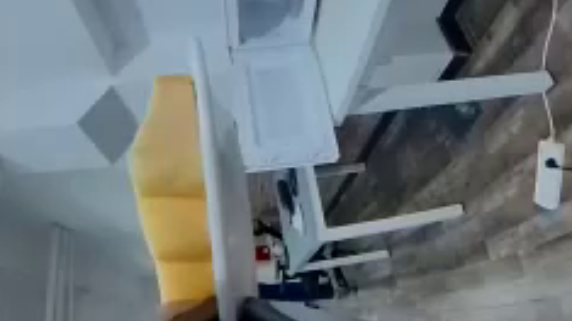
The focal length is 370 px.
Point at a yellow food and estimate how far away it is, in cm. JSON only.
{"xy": [174, 186], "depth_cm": 10.3}
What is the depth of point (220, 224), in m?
0.099
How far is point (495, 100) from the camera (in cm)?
128.4
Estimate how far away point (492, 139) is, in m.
1.321
